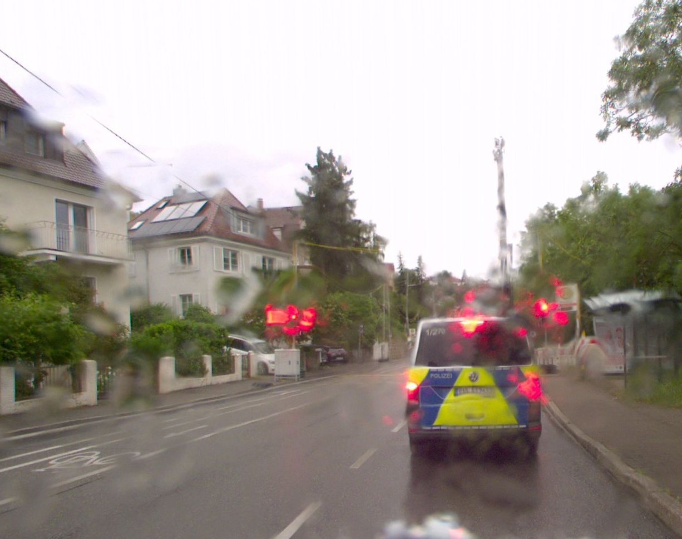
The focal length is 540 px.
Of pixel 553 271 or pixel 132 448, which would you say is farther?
pixel 553 271

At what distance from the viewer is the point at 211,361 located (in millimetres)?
21493

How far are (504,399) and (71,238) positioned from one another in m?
23.0

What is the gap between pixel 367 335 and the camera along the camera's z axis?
44.2 metres

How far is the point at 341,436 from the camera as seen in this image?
919cm

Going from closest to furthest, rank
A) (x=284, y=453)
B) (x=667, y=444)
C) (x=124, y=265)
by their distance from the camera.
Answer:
(x=667, y=444) < (x=284, y=453) < (x=124, y=265)

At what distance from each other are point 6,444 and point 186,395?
326 inches

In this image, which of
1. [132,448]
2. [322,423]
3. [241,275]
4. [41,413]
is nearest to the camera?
[132,448]

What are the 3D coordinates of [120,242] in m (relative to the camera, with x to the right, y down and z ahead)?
(-9.46, -0.99, 27.06)

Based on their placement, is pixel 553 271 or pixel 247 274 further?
pixel 247 274

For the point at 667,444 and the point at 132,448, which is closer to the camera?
the point at 667,444

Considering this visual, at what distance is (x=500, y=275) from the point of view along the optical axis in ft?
184

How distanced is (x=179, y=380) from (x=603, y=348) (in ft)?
48.1

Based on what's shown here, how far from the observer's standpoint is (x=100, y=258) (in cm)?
2492

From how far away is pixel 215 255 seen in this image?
37750 mm

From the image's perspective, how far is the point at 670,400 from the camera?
1034 cm

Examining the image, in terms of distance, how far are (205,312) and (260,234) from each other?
10133 mm

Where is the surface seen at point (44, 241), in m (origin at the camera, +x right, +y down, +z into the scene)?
(-11.10, -0.85, 24.08)

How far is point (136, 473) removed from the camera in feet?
22.8

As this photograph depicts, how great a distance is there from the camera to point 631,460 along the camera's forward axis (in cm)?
553

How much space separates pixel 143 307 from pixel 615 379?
28.4 meters

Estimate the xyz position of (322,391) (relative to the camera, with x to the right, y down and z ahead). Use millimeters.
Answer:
(-503, 4016, 18092)

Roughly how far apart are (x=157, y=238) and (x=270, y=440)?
32153 millimetres
